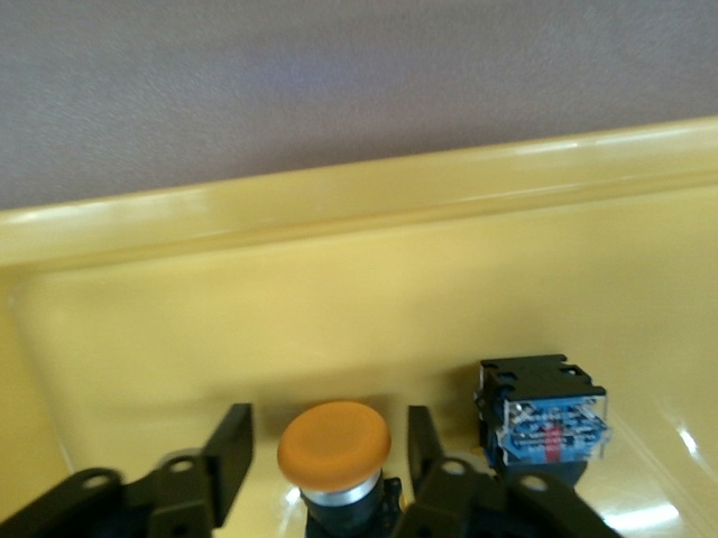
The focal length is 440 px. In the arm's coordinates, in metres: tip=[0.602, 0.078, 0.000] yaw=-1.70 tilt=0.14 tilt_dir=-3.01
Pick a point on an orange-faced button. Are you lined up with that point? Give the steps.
Orange-faced button: at (334, 445)
Where the gripper would land: (333, 428)
Gap right in the image: about 0.001 m
Gap up in the image: about 0.007 m (measured in the arm's xy plane; from this camera angle, the point appears below the landing spot)
Image right, in the arm's axes = (cos(yaw), sin(yaw)) = (cos(-1.70), sin(-1.70)) = (-0.129, -0.992)
Image up, in the arm's axes = (-sin(yaw), cos(yaw)) = (0.992, -0.129)
Move = gap right * image right + gap up * image up = 0.001 * (-0.129, -0.992) + 0.007 * (0.992, -0.129) = (0.007, -0.002) m
Target = tip + move = (0.602, 0.078) + (0.007, -0.002) = (0.609, 0.076) m
Distance to move = sqrt(0.007^2 + (-0.002)^2) = 0.007 m
Lined up (within 0.02 m)? 0.007 < 0.02, so yes
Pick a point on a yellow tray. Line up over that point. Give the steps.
Yellow tray: at (365, 280)
Where the gripper would land: (333, 428)
Gap right in the image: about 0.013 m
Gap up in the image: about 0.058 m
Image right, in the arm's axes = (cos(yaw), sin(yaw)) = (cos(-1.70), sin(-1.70)) = (-0.129, -0.992)
Image up, in the arm's axes = (-sin(yaw), cos(yaw)) = (0.992, -0.129)
Move = gap right * image right + gap up * image up = 0.013 * (-0.129, -0.992) + 0.058 * (0.992, -0.129) = (0.056, -0.020) m
Target = tip + move = (0.602, 0.078) + (0.056, -0.020) = (0.658, 0.058) m
Distance to move = sqrt(0.056^2 + (-0.020)^2) = 0.059 m
Lined up already (within 0.02 m)? 0.059 >= 0.02, so no
